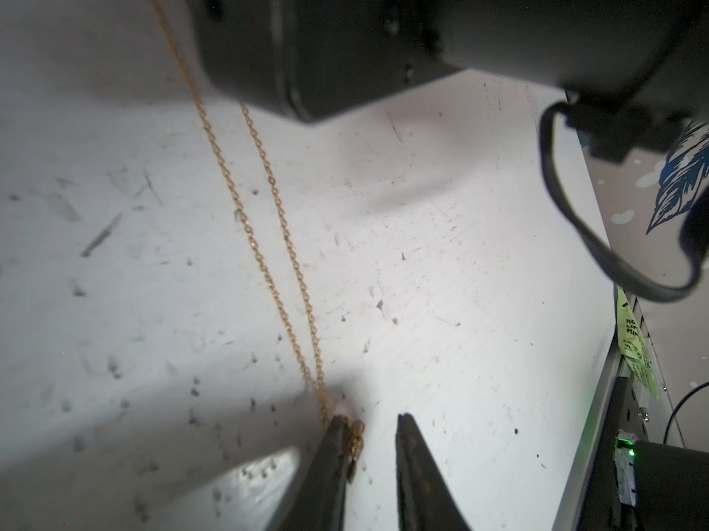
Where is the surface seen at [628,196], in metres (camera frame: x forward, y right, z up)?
(0.410, 0.397, 0.094)

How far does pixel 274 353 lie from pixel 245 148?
6.1 centimetres

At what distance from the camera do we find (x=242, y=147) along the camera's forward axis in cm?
9.5

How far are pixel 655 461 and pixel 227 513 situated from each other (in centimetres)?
30.6

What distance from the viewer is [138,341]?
0.239ft

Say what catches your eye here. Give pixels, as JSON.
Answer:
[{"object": "gold chain necklace", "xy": [289, 243]}]

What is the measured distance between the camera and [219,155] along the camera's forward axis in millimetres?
90

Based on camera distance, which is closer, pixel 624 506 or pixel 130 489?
pixel 130 489

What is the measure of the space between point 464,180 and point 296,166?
0.113 meters

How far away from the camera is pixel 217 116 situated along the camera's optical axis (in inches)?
3.63

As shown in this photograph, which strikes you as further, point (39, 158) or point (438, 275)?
point (438, 275)

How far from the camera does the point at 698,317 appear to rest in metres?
0.393

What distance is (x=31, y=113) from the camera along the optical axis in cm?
6.7

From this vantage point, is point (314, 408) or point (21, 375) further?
point (314, 408)

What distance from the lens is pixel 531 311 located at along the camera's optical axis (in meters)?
0.203

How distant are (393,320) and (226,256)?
0.067m

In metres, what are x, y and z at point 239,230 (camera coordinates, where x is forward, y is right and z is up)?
(0.091, -0.034, 0.010)

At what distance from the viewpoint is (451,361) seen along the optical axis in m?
0.141
